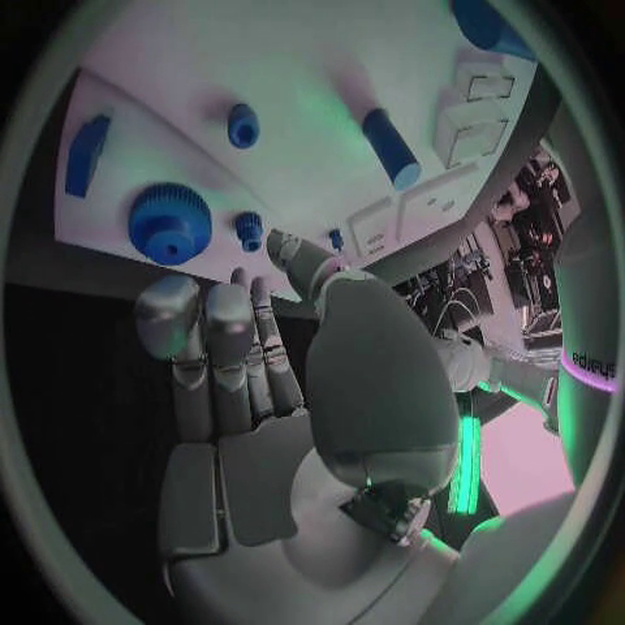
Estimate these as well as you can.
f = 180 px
[request] What distance separates point [408, 130] from the camera? (Unit: cm)
[reply] About 9.1 centimeters from the camera.
[request] Is point [418, 293] or the blue gear at [169, 223] the nearer one?
[reply] The blue gear at [169, 223], by the look of it.
[request] What is the true 3D distance from the blue gear at [169, 223] to point [233, 245]? (Unit: cm)
[reply] Best guess: 7.4 centimeters.
